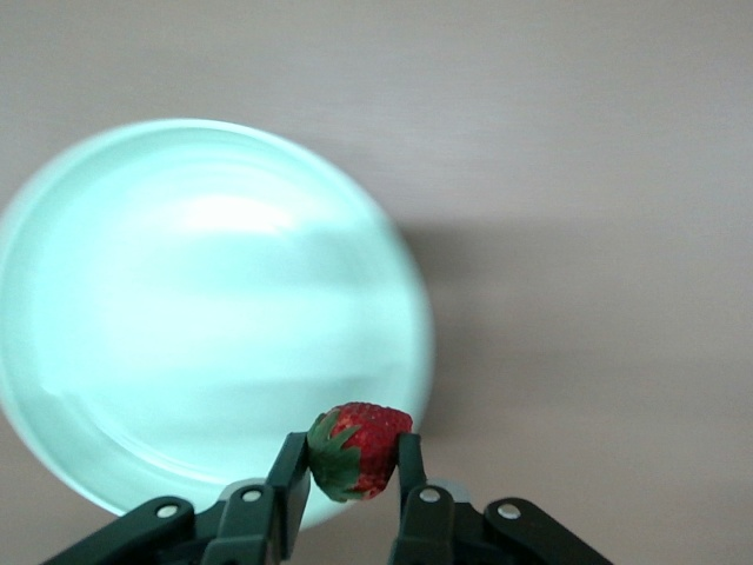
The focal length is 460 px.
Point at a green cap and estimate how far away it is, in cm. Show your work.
Position in the image: (334, 463)
Edges: (332, 410), (336, 500)
Apparent size = sqrt((336 - 332)^2 + (500 - 410)^2) = 90 px
True size ≈ 2.9 cm
Depth = focal length * true size / apparent size = 460 * 2.9 / 90 = 14.8 cm
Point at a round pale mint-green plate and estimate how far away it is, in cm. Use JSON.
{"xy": [178, 306], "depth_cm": 22.2}
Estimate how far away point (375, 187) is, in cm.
21.9
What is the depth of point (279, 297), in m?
0.222
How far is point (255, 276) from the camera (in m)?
0.221
